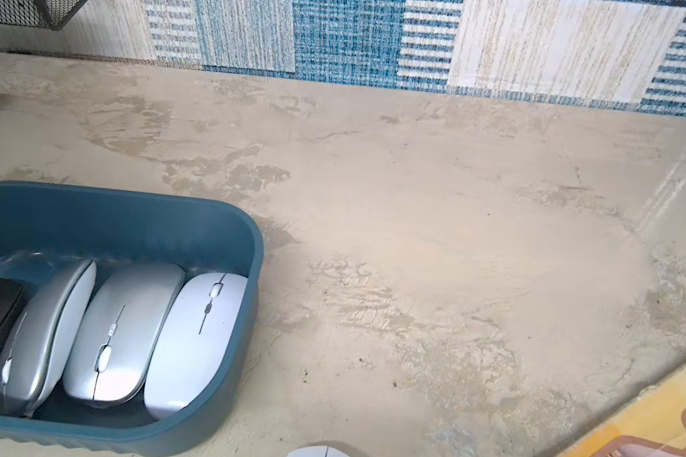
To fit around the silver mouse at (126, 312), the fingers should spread 5.4 centimeters.
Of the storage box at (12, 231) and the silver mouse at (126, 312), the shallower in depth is the silver mouse.
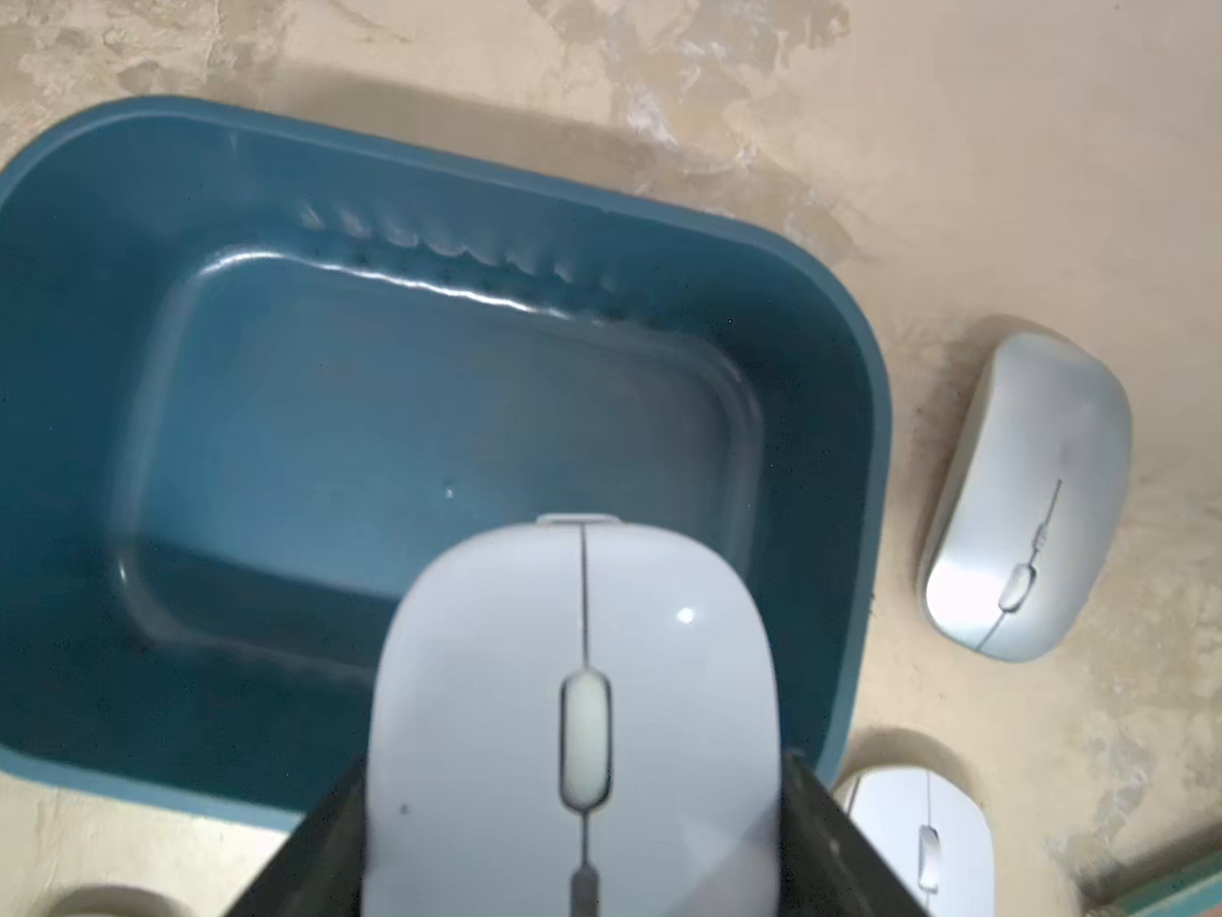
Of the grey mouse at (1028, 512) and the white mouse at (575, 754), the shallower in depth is the white mouse.
